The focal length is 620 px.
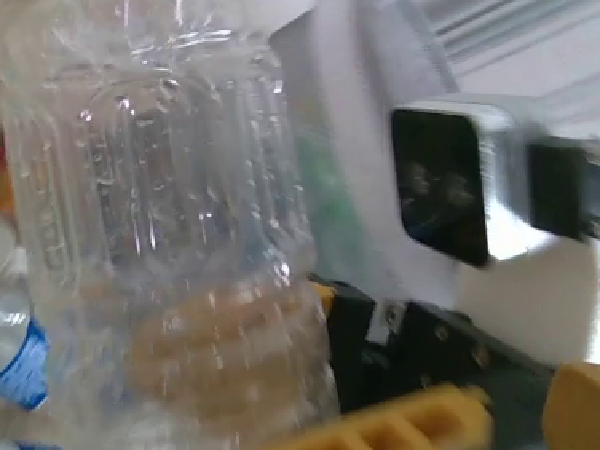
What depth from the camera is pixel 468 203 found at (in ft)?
0.551

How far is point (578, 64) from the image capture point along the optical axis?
80.8 cm

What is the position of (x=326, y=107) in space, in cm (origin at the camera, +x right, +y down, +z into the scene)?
(1.4, -6.3, 33.4)

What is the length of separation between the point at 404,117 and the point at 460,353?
0.217 ft

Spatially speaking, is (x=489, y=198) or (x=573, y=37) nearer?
(x=489, y=198)

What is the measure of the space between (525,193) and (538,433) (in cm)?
5.9

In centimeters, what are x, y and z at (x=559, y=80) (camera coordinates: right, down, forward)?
(32.7, -18.5, 81.7)

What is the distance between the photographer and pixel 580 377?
90 mm

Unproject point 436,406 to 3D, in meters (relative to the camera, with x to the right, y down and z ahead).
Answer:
(0.027, 0.037, 0.135)

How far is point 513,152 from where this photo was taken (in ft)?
0.518

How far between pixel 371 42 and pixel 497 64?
1.942 ft

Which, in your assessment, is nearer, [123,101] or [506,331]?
[123,101]

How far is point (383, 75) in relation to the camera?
0.317 metres

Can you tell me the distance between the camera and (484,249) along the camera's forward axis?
166mm

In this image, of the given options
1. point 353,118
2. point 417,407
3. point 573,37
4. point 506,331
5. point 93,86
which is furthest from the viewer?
point 573,37

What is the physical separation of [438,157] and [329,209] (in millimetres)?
170

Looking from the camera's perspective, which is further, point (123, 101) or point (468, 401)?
point (468, 401)

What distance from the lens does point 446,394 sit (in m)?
0.139

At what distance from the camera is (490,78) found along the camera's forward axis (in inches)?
33.76

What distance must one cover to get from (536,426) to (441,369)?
1.96 inches

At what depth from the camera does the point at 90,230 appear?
0.343 feet

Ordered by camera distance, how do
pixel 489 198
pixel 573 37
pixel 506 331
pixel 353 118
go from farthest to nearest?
pixel 573 37 → pixel 353 118 → pixel 506 331 → pixel 489 198

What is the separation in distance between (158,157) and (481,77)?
823 mm
